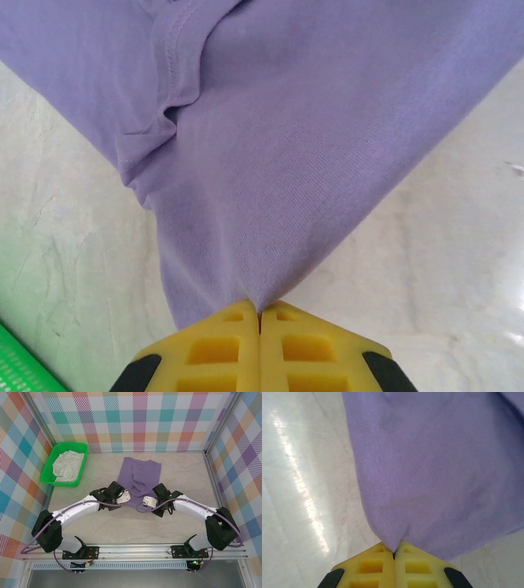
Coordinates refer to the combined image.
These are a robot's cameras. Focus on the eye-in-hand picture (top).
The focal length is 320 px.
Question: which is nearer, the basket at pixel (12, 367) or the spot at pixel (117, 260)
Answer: The spot at pixel (117, 260)

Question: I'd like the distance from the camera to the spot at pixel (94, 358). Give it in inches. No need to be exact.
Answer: 12 inches

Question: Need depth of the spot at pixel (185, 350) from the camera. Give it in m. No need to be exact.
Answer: 0.07 metres

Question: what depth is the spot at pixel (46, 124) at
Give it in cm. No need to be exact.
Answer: 28 centimetres

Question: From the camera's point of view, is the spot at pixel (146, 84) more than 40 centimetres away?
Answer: No

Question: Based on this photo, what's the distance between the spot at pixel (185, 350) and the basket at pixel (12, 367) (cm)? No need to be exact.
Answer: 37 centimetres

